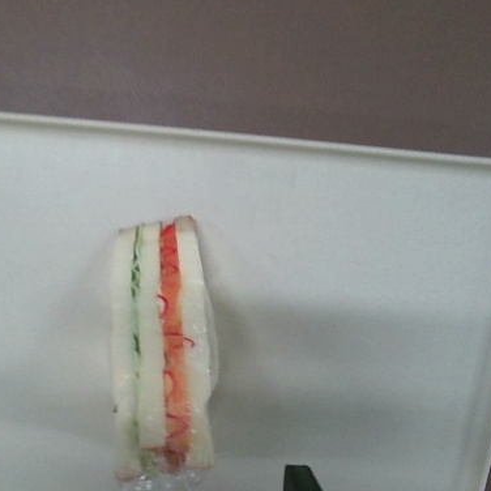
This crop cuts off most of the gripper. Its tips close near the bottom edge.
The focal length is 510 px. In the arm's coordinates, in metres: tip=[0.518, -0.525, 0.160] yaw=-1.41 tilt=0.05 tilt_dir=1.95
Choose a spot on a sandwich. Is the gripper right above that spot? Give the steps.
Sandwich: at (163, 357)
Spot straight below the gripper: (157, 388)
Gap right in the image ≈ 0.002 m
Gap up in the image ≈ 0.013 m
Image right, in the arm's axes = (cos(yaw), sin(yaw)) = (cos(-1.41), sin(-1.41)) = (0.160, -0.987)
Image up, in the arm's axes = (-sin(yaw), cos(yaw)) = (0.987, 0.160)
Move = gap right × image right + gap up × image up = 0.002 × (0.160, -0.987) + 0.013 × (0.987, 0.160) = (0.013, 0.000) m
Goal = tip + move = (0.518, -0.525) + (0.013, 0.000) = (0.531, -0.525) m
Length of the move = √(0.013² + 0.000²) = 0.013 m
Lined up (within 0.02 m)? 0.013 < 0.02, so yes
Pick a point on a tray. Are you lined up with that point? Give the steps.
Tray: at (367, 317)
Spot straight below the gripper: (157, 388)
Gap right in the image ≈ 0.125 m
Gap up in the image ≈ 0.019 m
Image right, in the arm's axes = (cos(yaw), sin(yaw)) = (cos(-1.41), sin(-1.41)) = (0.160, -0.987)
Image up, in the arm's axes = (-sin(yaw), cos(yaw)) = (0.987, 0.160)
Move = gap right × image right + gap up × image up = 0.125 × (0.160, -0.987) + 0.019 × (0.987, 0.160) = (0.039, -0.120) m
Goal = tip + move = (0.518, -0.525) + (0.039, -0.120) = (0.557, -0.645) m
Length of the move = √(0.039² + (-0.120)²) = 0.126 m
Lined up (within 0.02 m)? 0.126 ≥ 0.02, so no
